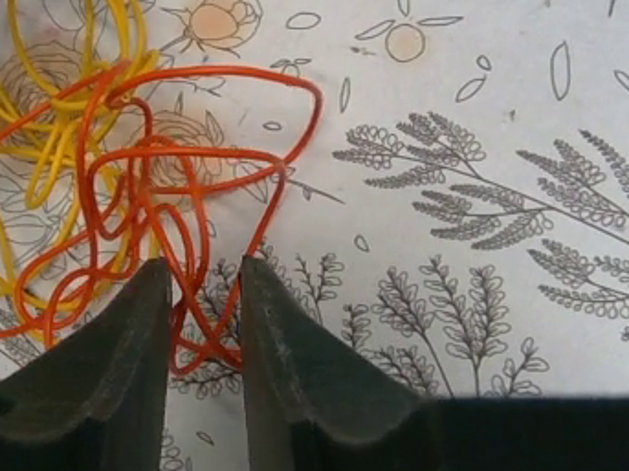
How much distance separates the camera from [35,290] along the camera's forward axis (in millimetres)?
186

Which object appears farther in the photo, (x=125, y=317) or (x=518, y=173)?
(x=518, y=173)

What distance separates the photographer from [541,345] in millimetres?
165

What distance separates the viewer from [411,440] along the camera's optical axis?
0.037 meters

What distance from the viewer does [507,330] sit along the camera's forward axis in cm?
16.6

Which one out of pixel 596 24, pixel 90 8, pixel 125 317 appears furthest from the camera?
pixel 90 8

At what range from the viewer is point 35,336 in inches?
7.29

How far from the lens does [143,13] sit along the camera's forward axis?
0.186 m

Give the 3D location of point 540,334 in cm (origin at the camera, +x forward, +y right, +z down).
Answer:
(16.5, 4.8, 2.1)

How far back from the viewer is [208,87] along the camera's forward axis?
18.1 cm

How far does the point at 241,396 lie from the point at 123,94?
8.2cm

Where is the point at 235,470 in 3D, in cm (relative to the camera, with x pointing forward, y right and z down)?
(17.5, -1.9, 5.6)

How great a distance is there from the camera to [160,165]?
0.182 metres

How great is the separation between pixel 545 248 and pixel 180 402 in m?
0.092

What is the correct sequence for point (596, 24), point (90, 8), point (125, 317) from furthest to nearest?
1. point (90, 8)
2. point (596, 24)
3. point (125, 317)

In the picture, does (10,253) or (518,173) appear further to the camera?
(10,253)

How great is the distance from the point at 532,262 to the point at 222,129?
7.9cm

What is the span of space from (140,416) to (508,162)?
4.35 inches

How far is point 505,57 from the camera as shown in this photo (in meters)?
0.169

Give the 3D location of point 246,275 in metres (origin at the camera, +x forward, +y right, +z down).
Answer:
(0.132, -0.013, 0.007)

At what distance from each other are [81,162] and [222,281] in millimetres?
46

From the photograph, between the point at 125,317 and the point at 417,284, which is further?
the point at 417,284
